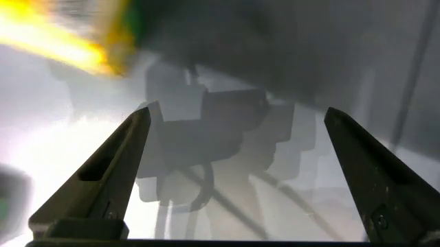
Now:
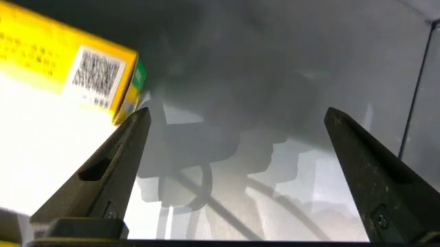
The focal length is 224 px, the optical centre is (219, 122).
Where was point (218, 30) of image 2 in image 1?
out of view
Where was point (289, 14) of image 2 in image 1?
out of view
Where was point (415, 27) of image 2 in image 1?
out of view
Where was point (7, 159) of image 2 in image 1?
out of view
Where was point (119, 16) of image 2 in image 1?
out of view
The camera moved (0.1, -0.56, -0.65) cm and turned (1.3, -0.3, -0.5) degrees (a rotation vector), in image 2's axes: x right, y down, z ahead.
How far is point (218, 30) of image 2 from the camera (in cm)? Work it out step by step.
In image 1: out of view, so can't triangulate
Depth by eye ≈ 15.9 cm
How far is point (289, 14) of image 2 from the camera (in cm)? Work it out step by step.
In image 1: out of view, so can't triangulate
Depth by eye ≈ 17.2 cm
